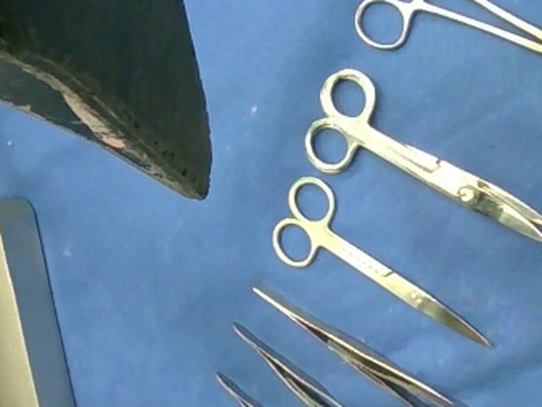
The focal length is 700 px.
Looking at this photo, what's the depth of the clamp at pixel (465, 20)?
approx. 0.318m
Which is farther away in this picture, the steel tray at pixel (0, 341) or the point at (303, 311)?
the steel tray at pixel (0, 341)
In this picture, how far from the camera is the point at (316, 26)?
approx. 0.362m
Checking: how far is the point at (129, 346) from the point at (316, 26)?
approx. 0.243m
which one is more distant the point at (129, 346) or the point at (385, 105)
the point at (129, 346)
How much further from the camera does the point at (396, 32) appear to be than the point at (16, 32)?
approx. 0.259m
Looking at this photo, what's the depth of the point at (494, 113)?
approx. 0.318m
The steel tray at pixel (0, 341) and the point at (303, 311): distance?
approx. 0.265m
